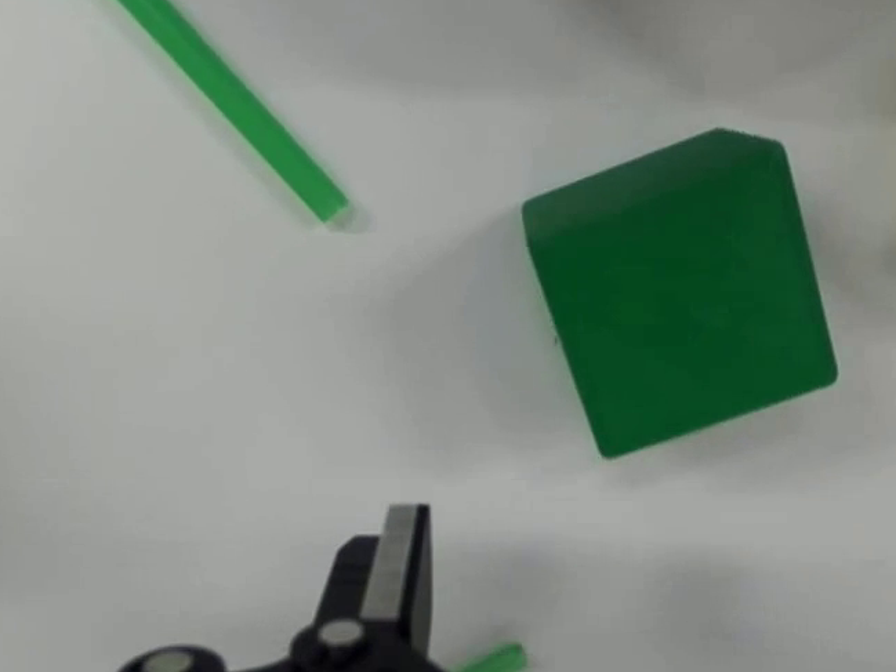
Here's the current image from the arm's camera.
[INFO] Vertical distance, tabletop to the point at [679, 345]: 2 in.
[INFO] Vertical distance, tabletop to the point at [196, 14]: 0 in.
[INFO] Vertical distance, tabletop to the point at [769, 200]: 2 in.
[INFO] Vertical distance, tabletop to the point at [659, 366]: 2 in.
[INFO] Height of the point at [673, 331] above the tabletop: 2 in.
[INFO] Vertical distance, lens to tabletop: 9 in.
